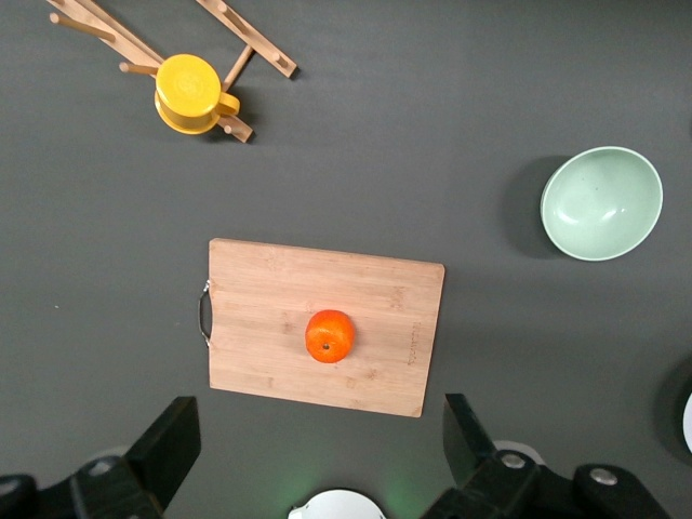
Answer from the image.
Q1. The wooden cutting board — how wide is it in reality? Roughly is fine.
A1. 33 centimetres.

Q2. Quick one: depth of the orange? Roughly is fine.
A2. 55 centimetres.

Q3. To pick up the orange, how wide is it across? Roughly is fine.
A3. 7 centimetres.

